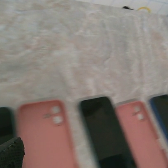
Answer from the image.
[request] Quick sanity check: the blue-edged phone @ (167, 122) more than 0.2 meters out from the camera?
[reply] yes
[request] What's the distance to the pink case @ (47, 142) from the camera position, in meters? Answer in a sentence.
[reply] Along the camera's viewing axis, the pink case @ (47, 142) is 0.24 meters out.
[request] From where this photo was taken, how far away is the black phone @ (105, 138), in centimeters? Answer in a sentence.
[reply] The distance from the camera to the black phone @ (105, 138) is 27 centimeters.
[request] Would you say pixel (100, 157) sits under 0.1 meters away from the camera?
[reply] no
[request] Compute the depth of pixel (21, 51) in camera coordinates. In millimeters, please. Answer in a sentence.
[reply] The z-distance from the camera to pixel (21, 51) is 314 millimeters.
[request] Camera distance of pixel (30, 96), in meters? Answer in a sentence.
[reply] The distance from the camera to pixel (30, 96) is 0.28 meters.
